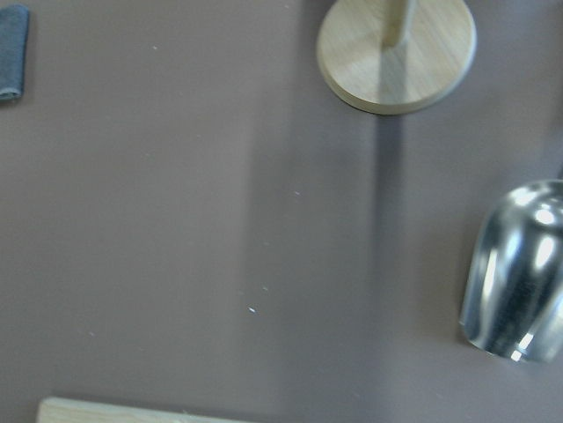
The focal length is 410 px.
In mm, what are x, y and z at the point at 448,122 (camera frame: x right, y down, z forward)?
(156, -83, 385)

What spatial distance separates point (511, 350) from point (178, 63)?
0.423 meters

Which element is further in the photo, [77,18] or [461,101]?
[77,18]

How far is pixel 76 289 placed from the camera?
0.418 m

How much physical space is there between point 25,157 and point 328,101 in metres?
0.344

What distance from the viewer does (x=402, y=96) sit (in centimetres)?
38.4

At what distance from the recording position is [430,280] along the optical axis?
1.178ft

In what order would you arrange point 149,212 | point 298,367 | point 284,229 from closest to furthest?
point 298,367, point 284,229, point 149,212

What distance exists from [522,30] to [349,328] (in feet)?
1.075

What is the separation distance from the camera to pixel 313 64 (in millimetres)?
421

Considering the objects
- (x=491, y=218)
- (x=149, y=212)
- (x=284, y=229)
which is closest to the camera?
(x=491, y=218)

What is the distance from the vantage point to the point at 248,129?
41.9cm

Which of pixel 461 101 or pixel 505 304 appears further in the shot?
pixel 461 101

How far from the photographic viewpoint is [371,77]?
392mm

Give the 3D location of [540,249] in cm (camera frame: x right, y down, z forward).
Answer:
(20.6, 3.2, 32.5)

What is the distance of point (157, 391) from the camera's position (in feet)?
1.256

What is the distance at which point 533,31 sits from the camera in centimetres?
38.8

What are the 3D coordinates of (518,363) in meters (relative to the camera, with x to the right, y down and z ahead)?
(0.195, 0.127, 0.335)

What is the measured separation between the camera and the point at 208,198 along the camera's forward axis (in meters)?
0.411

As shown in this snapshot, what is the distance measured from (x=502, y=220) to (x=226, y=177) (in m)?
0.252

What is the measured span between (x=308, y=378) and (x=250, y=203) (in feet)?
0.560

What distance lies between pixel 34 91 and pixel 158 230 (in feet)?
0.781

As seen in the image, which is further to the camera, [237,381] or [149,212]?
[149,212]
